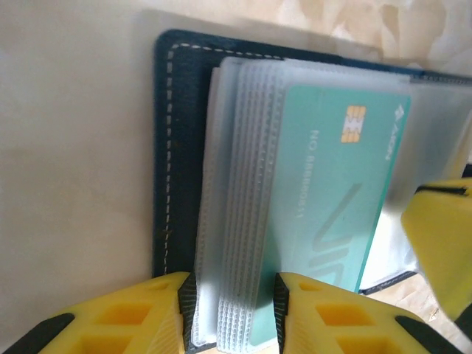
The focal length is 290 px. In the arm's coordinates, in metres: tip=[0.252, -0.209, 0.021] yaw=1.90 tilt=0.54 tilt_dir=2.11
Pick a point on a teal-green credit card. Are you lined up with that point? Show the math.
Teal-green credit card: pixel (332, 192)
Where the gripper would land: (233, 285)
Offset right in the picture ~ 0.030 m
Offset up in the picture ~ 0.030 m
Picture right, in the arm's axes = (cos(yaw), sin(yaw)) = (cos(1.90), sin(1.90)) = (-0.323, 0.946)
Picture up, in the arm's axes = (-sin(yaw), cos(yaw)) = (-0.946, -0.323)
Move = offset right * picture right + offset up * picture up = 0.030 * (-0.323, 0.946) + 0.030 * (-0.946, -0.323) = (-0.038, 0.019) m
Goal = tip + move = (0.252, -0.209) + (-0.038, 0.019) = (0.214, -0.190) m
Distance to move = sqrt((-0.038)**2 + 0.019**2) = 0.042 m
Lined up (within 0.02 m)? 0.042 >= 0.02, so no
